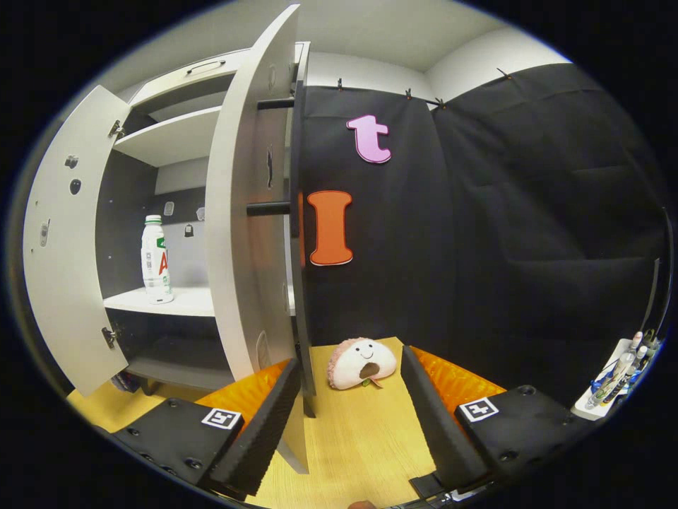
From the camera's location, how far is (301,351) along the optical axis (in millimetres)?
385

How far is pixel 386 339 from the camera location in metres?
0.921

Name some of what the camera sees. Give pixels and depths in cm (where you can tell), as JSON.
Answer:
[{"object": "plush toy", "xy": [360, 363], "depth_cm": 58.1}, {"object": "table", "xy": [360, 439]}, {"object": "bottle", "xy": [156, 259], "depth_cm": 32.6}]

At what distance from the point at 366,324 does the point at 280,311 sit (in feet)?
2.398

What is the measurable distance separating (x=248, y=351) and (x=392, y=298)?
889 mm

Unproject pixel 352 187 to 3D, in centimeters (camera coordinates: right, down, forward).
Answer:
(5.9, -32.7, 93.4)

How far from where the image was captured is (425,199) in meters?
0.983

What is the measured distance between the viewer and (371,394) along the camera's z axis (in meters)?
0.538

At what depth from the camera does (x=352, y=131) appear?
0.937m

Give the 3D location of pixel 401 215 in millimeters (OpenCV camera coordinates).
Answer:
(278, -199, 965)

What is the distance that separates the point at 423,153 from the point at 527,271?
2.635 feet

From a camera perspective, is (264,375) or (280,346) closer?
(264,375)

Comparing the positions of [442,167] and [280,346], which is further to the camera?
[442,167]

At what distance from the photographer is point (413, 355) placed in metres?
0.123

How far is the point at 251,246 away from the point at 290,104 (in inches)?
5.49

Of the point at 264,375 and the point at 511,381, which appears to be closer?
the point at 264,375

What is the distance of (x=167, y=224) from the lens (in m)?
0.541

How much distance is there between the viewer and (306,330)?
1.271ft
